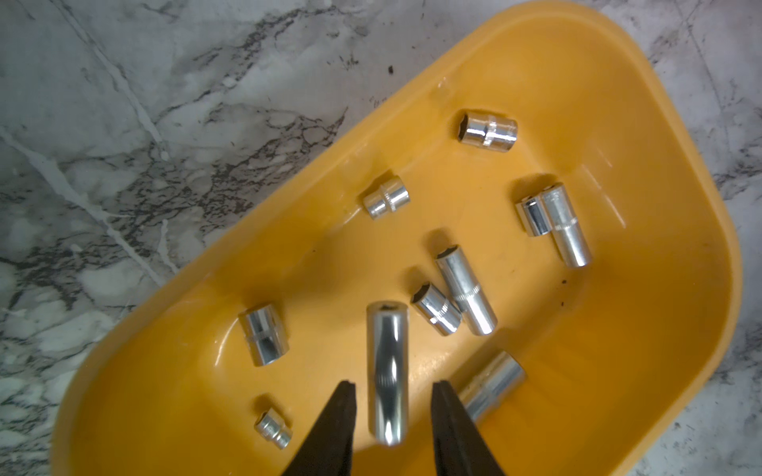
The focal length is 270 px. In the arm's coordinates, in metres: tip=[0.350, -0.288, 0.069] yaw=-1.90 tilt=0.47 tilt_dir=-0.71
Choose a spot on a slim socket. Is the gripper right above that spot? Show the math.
Slim socket: pixel (501, 375)
Where the gripper would land: (387, 392)
Gap right in the picture ≈ 0.072 m
Gap up in the picture ≈ -0.021 m (measured in the arm's xy plane; from this camera angle, the point appears above the landing spot)
Picture right, in the arm's axes = (cos(yaw), sin(yaw)) = (cos(-1.90), sin(-1.90)) = (-0.323, -0.946)
Picture up, in the arm's axes = (-sin(yaw), cos(yaw)) = (0.946, -0.323)
Move = gap right × picture right + gap up × picture up = 0.072 × (-0.323, -0.946) + (-0.021) × (0.946, -0.323) = (-0.043, -0.061) m
Target = tip + move = (0.350, -0.288) + (-0.043, -0.061) = (0.307, -0.349) m
Length of the move = √((-0.043)² + (-0.061)²) = 0.075 m
Lined up (within 0.02 m)? 0.075 ≥ 0.02, so no
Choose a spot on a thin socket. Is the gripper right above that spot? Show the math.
Thin socket: pixel (466, 291)
Where the gripper would land: (387, 392)
Gap right in the picture ≈ 0.050 m
Gap up in the picture ≈ 0.024 m
Picture right, in the arm's axes = (cos(yaw), sin(yaw)) = (cos(-1.90), sin(-1.90)) = (-0.323, -0.946)
Picture up, in the arm's axes = (-sin(yaw), cos(yaw)) = (0.946, -0.323)
Move = gap right × picture right + gap up × picture up = 0.050 × (-0.323, -0.946) + 0.024 × (0.946, -0.323) = (0.007, -0.055) m
Target = tip + move = (0.350, -0.288) + (0.007, -0.055) = (0.357, -0.343) m
Length of the move = √(0.007² + (-0.055)²) = 0.055 m
Lined up (within 0.02 m)? 0.055 ≥ 0.02, so no
